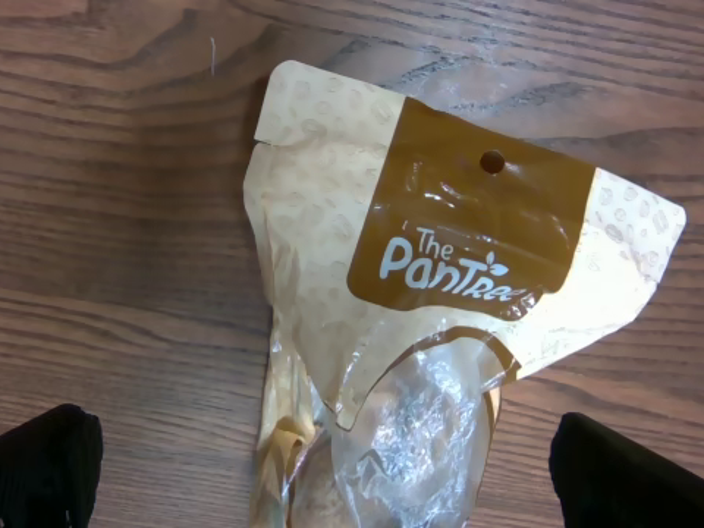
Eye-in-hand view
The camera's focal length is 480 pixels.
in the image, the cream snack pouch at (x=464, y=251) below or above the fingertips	above
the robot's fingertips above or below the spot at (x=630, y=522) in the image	above
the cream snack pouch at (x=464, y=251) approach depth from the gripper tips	6.3cm
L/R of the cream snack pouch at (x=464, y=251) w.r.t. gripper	right
